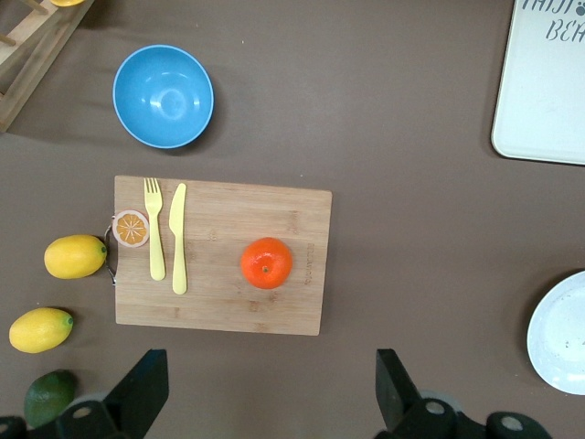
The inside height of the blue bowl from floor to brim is 38 millimetres.
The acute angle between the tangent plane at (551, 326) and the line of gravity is 84 deg.
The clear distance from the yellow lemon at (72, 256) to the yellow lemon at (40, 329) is 63 millimetres.
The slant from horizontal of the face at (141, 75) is 45 deg.
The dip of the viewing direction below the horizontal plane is 82 deg.
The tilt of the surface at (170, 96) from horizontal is 5 deg.
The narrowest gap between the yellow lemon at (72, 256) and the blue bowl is 161 millimetres.
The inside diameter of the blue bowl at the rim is 127 millimetres.
